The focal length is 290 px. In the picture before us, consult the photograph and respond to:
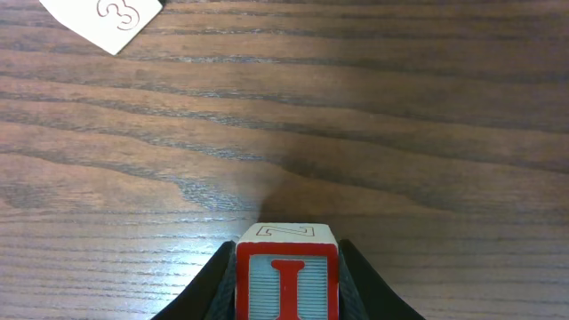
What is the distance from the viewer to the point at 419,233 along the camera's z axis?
0.11 metres

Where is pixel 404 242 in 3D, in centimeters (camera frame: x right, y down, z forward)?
(4.8, 3.3, 11.2)

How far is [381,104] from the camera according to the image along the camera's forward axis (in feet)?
0.38

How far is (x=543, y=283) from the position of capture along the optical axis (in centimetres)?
10.7

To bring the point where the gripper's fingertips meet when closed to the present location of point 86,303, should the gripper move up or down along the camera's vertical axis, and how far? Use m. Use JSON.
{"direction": "down", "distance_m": 0.026}

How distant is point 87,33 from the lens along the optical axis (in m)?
0.12

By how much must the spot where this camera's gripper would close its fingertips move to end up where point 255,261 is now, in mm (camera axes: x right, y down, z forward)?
(-7, -6, -14)

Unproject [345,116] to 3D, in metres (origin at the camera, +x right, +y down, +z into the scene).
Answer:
(0.025, -0.017, 0.116)

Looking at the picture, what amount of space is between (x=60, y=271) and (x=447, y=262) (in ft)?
0.52

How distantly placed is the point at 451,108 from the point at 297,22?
7.1 centimetres

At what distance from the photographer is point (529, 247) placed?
10.8 centimetres

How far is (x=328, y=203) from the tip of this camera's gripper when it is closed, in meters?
0.03

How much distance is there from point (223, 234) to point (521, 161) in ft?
0.39

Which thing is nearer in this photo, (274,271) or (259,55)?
(274,271)

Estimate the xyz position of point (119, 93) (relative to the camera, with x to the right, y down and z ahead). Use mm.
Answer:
(-70, -28, 123)

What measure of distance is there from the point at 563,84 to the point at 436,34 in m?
0.05

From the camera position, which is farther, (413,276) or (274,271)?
(413,276)

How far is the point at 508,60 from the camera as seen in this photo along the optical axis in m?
0.11

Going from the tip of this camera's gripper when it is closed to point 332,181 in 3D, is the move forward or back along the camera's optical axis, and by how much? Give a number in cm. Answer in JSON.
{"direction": "forward", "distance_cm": 2.0}

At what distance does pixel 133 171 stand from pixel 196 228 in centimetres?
3.6

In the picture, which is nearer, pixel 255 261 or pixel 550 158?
pixel 255 261

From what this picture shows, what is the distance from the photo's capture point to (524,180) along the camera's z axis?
10.9 centimetres

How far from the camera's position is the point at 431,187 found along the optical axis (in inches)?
4.41

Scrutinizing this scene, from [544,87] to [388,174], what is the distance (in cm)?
6.8

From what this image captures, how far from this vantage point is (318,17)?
118 millimetres
